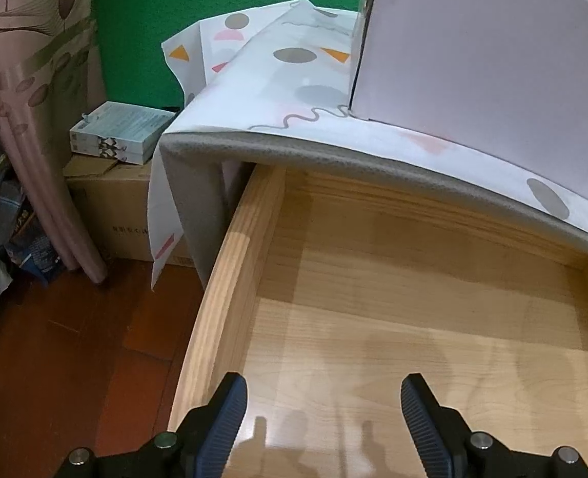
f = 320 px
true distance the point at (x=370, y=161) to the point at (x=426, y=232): 18.6 centimetres
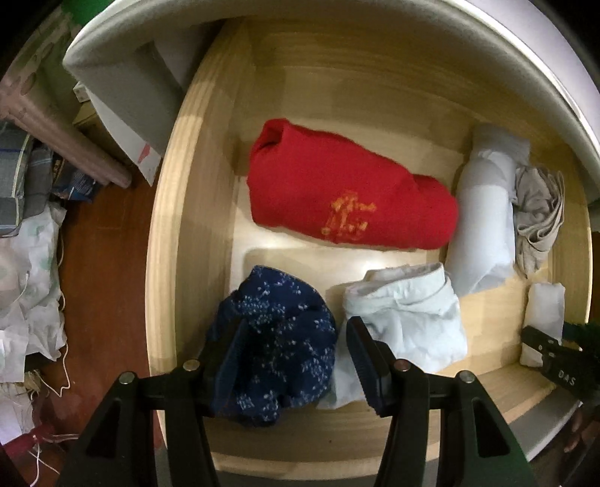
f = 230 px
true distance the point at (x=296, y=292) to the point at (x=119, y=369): 65.6 centimetres
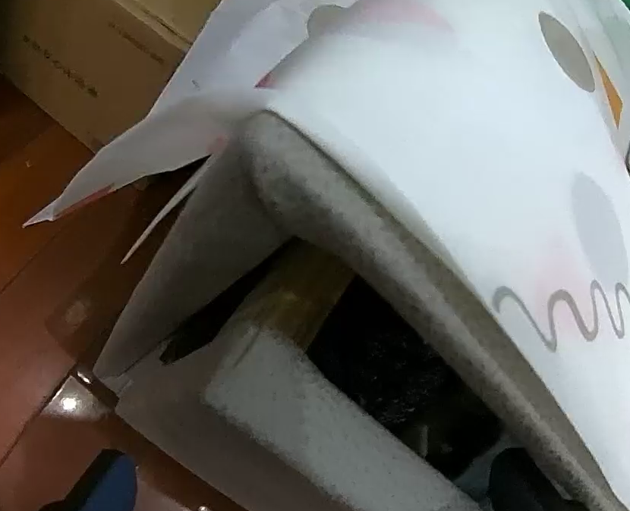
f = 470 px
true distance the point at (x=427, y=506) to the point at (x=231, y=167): 7.4 centimetres
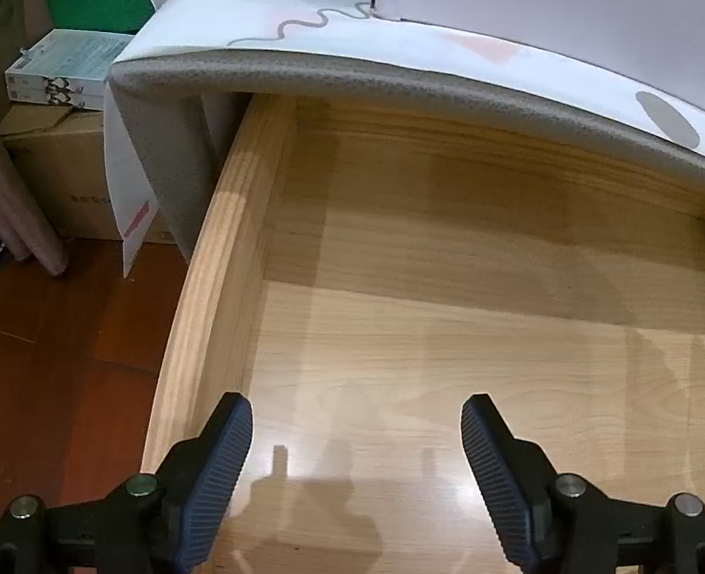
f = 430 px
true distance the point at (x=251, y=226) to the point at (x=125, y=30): 49.5 centimetres
